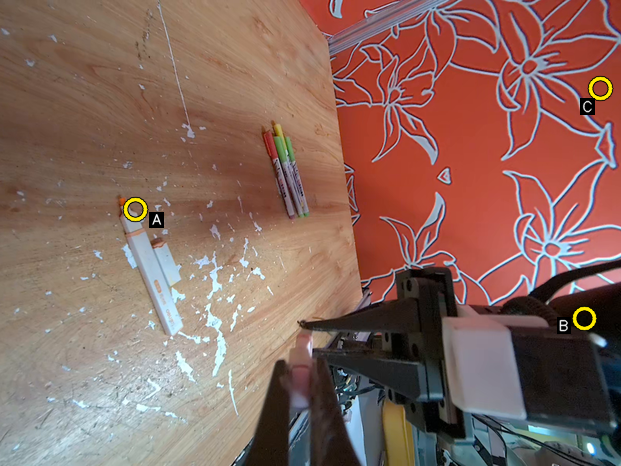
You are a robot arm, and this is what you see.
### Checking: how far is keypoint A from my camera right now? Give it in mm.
That's 220 mm.

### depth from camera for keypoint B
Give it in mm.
That's 164 mm.

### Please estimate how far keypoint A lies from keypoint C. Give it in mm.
Looks like 903 mm.

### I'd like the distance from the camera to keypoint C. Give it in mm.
About 591 mm.

